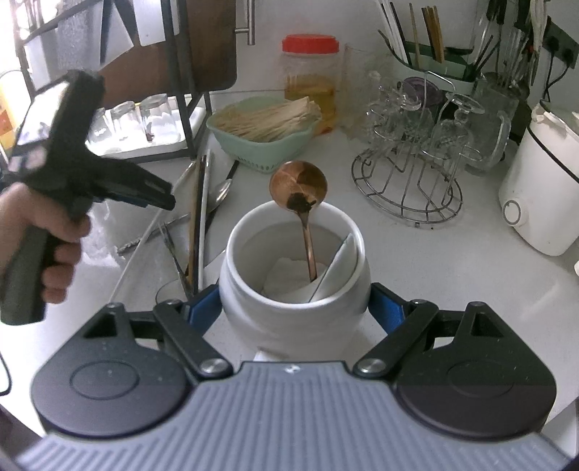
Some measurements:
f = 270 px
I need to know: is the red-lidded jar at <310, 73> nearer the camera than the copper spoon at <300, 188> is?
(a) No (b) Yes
(a)
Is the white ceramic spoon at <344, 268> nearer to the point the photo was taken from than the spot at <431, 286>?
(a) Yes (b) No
(a)
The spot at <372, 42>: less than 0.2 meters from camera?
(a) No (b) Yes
(a)
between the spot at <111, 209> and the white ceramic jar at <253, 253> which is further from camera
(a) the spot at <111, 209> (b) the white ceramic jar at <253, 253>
(a)
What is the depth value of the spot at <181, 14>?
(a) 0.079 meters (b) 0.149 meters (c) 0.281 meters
(c)
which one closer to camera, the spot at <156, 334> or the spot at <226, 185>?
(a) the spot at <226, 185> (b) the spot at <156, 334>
(b)
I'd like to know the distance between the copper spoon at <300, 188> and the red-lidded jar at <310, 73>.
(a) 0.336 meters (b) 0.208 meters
(a)
